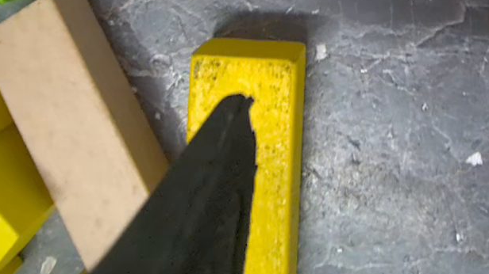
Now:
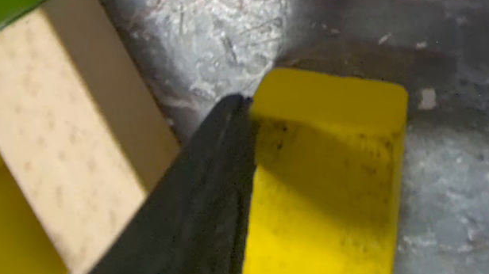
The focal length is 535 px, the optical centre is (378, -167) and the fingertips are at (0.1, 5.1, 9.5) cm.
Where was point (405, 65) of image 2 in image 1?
[304, 28]
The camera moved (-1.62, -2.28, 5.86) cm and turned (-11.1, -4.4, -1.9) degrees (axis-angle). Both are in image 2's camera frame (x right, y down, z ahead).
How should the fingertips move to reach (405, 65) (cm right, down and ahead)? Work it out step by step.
Same point in image 1: (304, 28)
Lens distortion: small
Corrected for the turn = (304, 28) rotated by (11.1, 4.4, 1.9) degrees = (344, -86)
Disparity in y = -86 − 65 = -151 px
Pixels from centre = -86 − (-167) = 81 px
Depth = (focal length × move down − pixels from centre × move ahead) / disparity = (535 × (-2.28) − 81 × 5.86) / (-151) = (-1219.8 − 474.66) / (-151) = -1694.46 / (-151) = 11.2 cm
Right of the camera ≈ 0.6 cm
Down from the camera ≈ 4.6 cm
From the fingertips = (right, down, depth) − fingertips = (0.6, 4.6, 11.2) − (0.1, 5.1, 9.5) = (0.5, -0.5, 1.7) cm
Would the fingertips close on that exact spot? no
